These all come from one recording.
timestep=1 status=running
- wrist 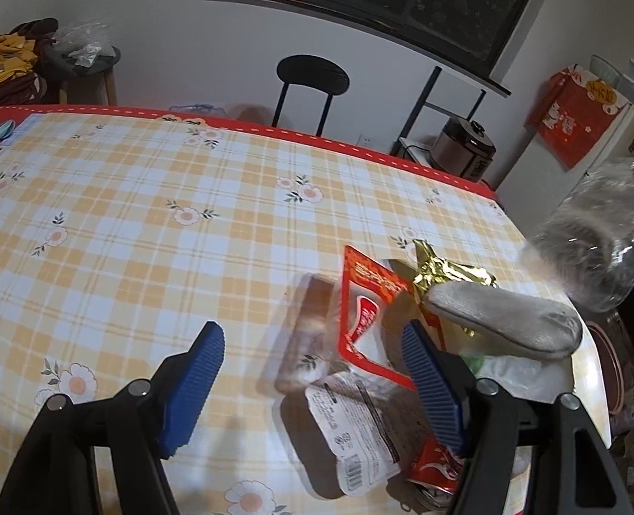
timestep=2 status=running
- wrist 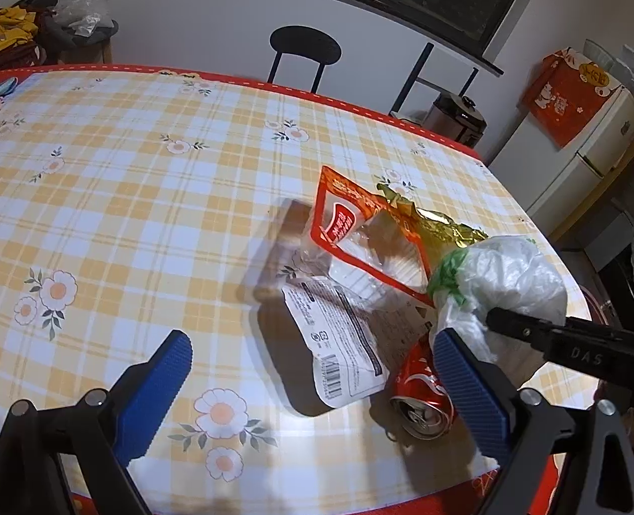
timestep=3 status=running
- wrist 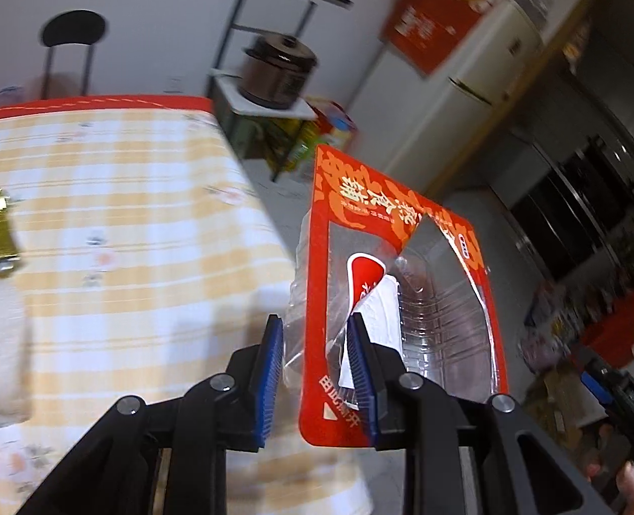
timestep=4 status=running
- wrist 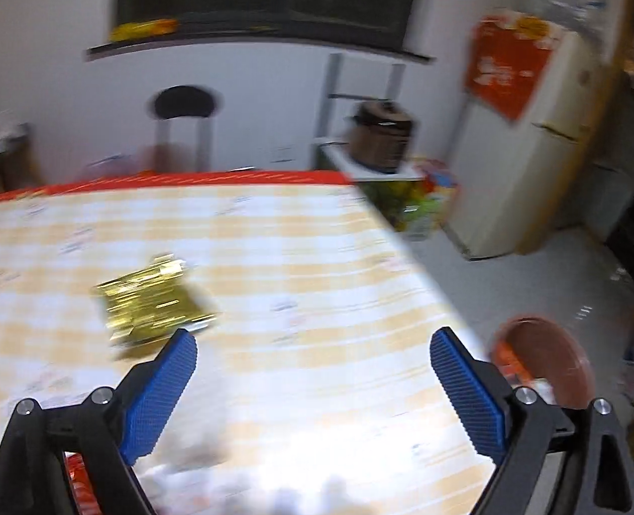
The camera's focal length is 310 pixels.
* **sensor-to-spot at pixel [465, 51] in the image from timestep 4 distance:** 1287 mm
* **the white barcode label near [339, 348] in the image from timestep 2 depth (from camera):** 220 mm
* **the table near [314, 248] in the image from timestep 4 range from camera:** 455 mm
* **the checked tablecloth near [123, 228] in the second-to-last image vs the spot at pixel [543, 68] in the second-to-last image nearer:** the checked tablecloth near [123, 228] in the second-to-last image
